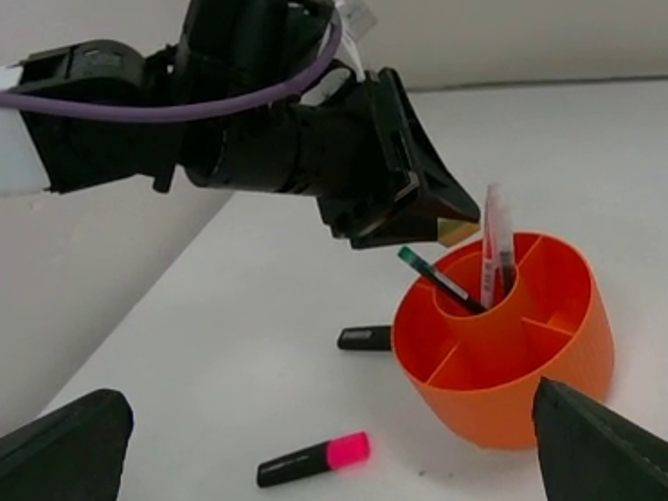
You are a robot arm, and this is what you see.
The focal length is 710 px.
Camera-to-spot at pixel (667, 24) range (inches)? 28.6 inches.
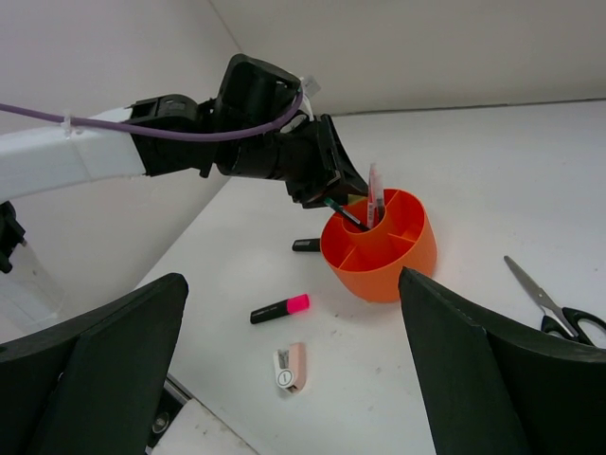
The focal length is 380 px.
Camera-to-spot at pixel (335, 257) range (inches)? 20.9 inches.
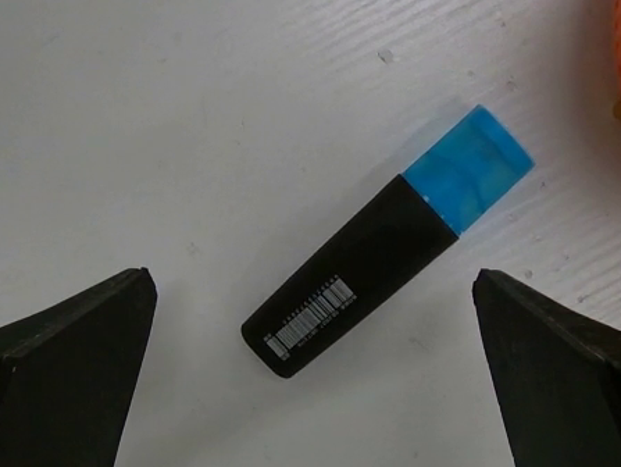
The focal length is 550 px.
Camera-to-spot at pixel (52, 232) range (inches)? 7.4 inches.
